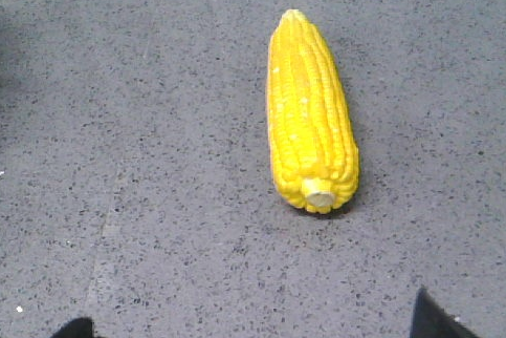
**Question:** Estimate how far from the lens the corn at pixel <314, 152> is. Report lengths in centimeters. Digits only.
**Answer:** 28.3

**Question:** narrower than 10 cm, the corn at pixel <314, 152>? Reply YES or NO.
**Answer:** YES

